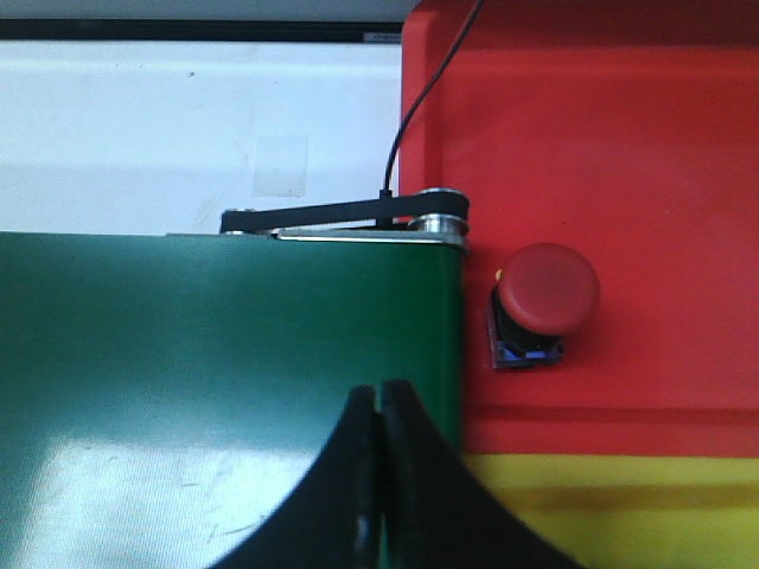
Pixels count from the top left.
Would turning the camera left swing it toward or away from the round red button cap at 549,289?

away from

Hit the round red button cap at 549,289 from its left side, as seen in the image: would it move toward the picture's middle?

no

